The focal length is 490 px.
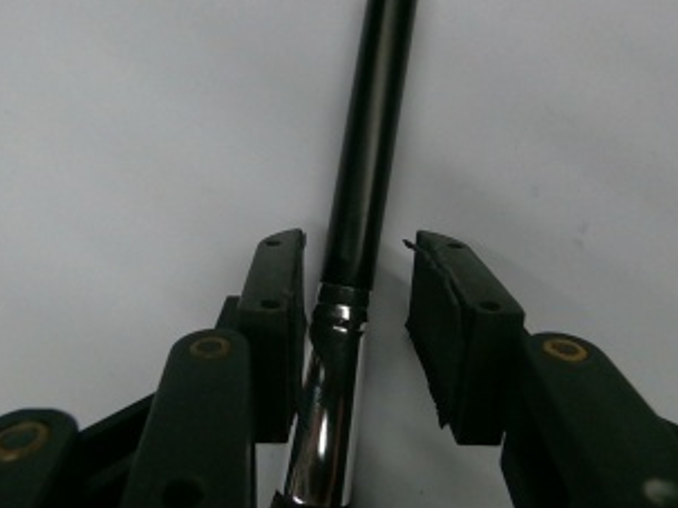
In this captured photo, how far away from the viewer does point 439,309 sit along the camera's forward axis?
81 millimetres

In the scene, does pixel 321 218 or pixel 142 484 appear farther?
pixel 321 218

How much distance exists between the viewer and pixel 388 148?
91mm

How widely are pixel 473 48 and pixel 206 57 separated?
0.06 m

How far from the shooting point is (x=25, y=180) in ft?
0.38

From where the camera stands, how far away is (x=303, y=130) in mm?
115

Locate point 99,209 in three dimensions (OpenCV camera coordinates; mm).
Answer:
(-58, -11, 115)

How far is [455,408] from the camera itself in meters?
0.07

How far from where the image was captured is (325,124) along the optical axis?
0.12m

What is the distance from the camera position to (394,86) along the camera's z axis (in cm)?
9.1

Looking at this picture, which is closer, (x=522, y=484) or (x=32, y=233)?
(x=522, y=484)

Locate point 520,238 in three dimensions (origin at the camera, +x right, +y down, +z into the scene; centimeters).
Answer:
(4.1, -0.4, 11.3)

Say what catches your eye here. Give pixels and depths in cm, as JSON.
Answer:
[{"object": "black brush", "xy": [368, 153], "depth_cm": 9.0}]

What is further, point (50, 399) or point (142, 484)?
point (50, 399)

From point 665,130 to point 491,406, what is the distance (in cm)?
8.5

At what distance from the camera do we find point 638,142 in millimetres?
115

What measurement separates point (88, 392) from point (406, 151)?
94 millimetres

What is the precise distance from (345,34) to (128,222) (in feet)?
0.23
